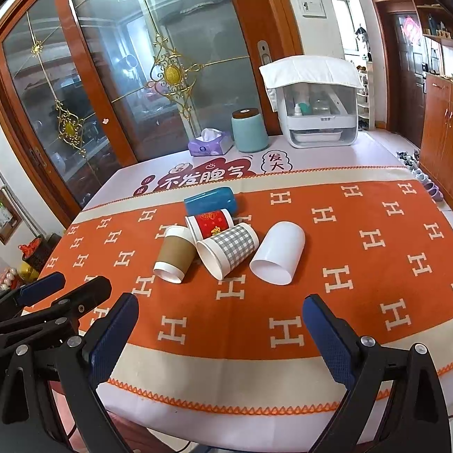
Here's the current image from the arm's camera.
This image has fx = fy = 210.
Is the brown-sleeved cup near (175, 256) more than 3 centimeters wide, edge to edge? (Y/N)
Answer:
Y
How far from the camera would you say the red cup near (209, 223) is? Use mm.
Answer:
383 millimeters
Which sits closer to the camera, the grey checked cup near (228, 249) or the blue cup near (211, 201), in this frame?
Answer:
the grey checked cup
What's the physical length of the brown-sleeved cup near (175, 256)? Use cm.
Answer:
10.3 centimeters
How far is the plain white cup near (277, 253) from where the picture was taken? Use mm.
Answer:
299 millimeters
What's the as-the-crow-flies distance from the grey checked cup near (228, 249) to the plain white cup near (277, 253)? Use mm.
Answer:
74 millimeters
